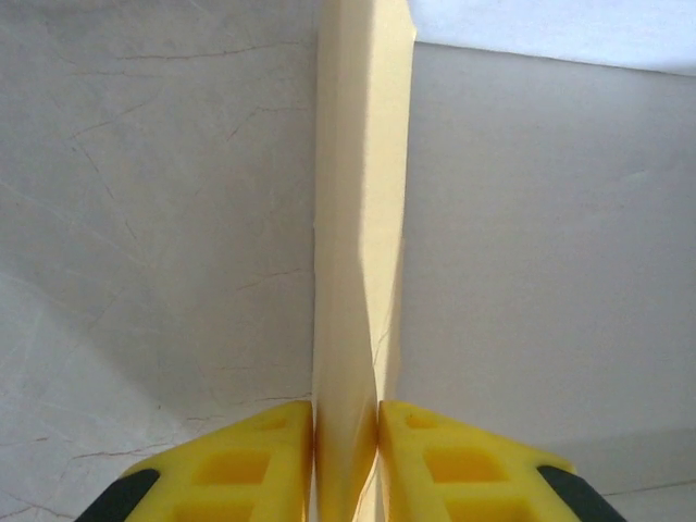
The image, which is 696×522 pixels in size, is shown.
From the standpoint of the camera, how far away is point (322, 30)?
105 mm

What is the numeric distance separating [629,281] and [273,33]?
0.13m

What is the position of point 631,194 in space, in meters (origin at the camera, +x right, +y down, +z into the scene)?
(0.090, -0.021, 0.132)

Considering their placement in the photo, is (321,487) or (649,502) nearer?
(321,487)

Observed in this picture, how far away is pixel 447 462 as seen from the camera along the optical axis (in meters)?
0.07

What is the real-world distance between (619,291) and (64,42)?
166 millimetres

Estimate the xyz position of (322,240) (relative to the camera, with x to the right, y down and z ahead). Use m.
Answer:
(-0.005, -0.005, 0.104)

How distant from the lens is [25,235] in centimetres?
9.7

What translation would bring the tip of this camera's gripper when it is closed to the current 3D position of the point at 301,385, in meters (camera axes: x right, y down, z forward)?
(-0.012, -0.002, 0.022)

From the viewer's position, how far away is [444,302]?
122mm

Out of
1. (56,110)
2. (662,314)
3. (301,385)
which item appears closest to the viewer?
(56,110)

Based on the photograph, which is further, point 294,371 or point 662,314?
point 662,314

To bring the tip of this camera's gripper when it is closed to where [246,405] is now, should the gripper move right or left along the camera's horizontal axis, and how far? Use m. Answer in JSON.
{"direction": "left", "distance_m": 0.026}

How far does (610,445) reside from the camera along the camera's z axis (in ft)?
0.46

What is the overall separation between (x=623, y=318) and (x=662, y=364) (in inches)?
0.97

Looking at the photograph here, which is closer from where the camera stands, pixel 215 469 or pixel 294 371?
pixel 215 469

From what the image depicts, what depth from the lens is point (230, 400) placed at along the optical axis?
0.11 m

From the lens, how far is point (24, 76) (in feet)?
0.31

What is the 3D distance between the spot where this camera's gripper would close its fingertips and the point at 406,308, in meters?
0.04

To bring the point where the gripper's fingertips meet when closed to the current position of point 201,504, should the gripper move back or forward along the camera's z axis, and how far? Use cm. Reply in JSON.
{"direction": "back", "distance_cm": 3.4}

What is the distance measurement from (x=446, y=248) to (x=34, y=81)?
107mm

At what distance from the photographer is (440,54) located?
0.372 ft

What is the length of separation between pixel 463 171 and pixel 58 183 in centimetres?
10.2

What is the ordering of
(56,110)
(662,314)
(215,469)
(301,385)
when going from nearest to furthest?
(215,469) → (56,110) → (301,385) → (662,314)

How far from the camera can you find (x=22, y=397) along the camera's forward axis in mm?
100

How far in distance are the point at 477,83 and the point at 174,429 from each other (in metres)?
0.12

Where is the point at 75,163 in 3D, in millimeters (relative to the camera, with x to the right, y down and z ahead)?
(-61, -23, 97)
